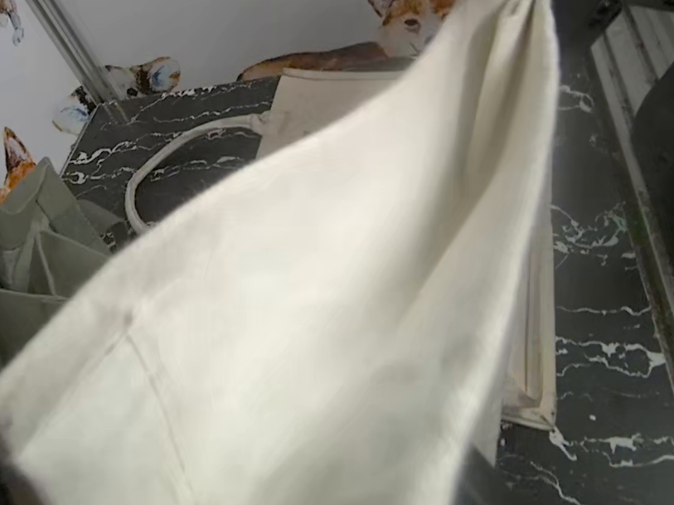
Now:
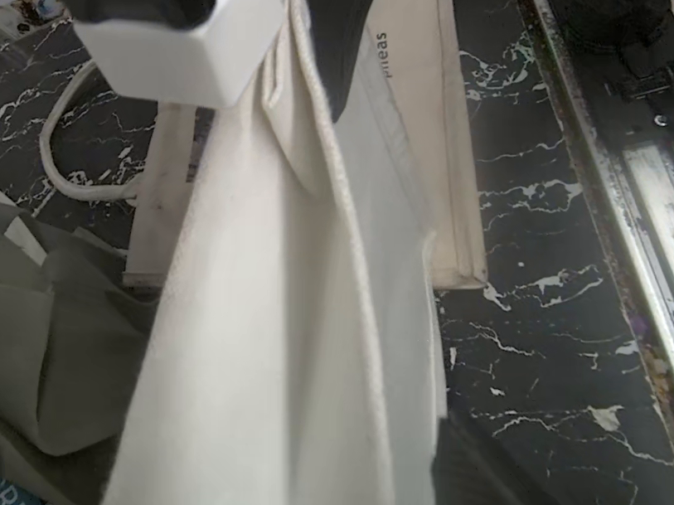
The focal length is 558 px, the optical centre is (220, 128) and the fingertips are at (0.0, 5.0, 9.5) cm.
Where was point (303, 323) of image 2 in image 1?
[448, 220]
